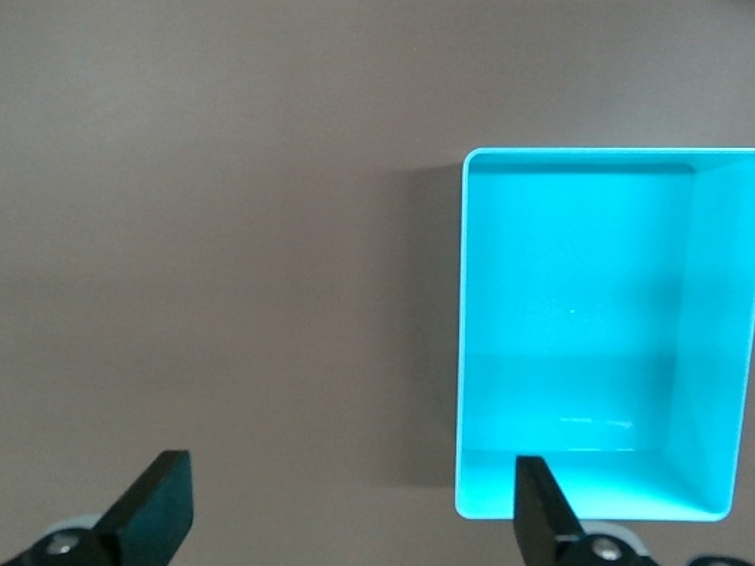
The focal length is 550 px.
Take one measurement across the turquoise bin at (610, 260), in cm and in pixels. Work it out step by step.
Physical span ~ 25.7 cm
Edges: (459, 329), (752, 336)
Span in the image = sqrt((752 - 459)**2 + (336 - 329)**2) = 293 px
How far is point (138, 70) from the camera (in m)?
0.516
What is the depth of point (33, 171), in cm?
53.6
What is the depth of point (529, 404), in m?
0.572
